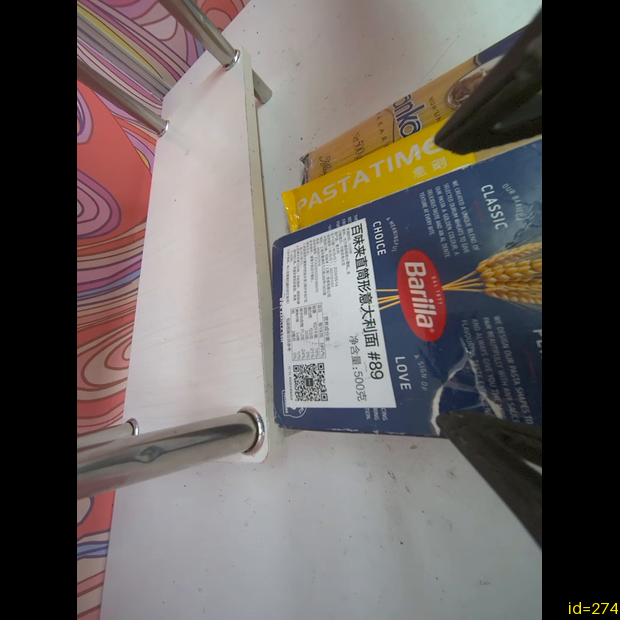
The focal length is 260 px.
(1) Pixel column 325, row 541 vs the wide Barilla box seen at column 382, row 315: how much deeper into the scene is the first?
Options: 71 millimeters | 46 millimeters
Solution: 71 millimeters
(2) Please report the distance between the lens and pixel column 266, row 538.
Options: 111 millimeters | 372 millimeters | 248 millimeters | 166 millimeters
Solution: 248 millimeters
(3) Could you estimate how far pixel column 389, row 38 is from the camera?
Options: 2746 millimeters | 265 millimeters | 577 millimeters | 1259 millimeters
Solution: 265 millimeters
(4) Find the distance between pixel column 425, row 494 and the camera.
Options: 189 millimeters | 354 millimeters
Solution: 189 millimeters
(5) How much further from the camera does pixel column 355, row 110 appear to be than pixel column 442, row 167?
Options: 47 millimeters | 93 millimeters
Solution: 93 millimeters
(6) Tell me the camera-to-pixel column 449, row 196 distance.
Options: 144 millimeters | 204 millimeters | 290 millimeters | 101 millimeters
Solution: 144 millimeters
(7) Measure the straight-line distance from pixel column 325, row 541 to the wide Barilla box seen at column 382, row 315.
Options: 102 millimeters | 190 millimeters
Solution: 190 millimeters
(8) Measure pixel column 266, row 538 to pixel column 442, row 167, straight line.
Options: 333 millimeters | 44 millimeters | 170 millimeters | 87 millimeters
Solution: 333 millimeters
